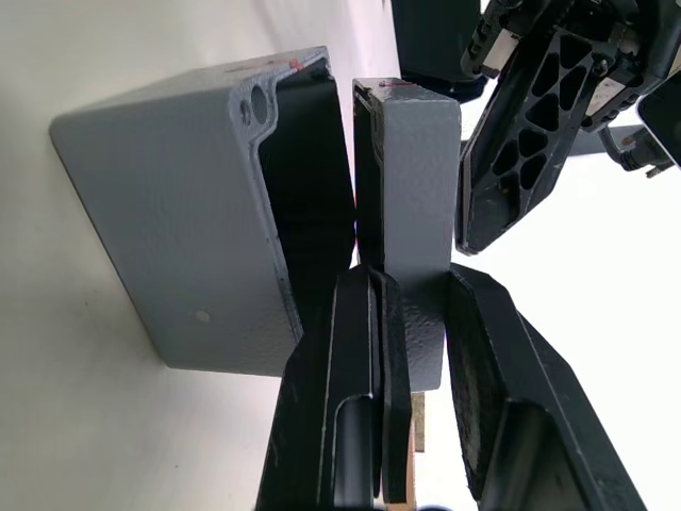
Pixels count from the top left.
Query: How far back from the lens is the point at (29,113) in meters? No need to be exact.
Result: 0.07
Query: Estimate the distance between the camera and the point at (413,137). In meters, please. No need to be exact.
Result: 0.08
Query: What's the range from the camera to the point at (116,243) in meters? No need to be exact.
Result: 0.09
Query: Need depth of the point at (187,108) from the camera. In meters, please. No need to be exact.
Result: 0.07
